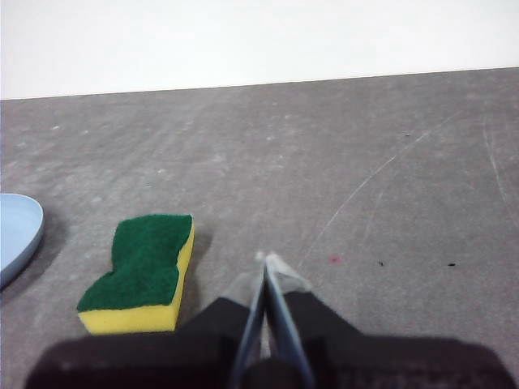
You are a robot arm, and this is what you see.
How close are the fingertips to the sponge, distance-wise in inches? Return JSON.

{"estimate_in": 6.3}

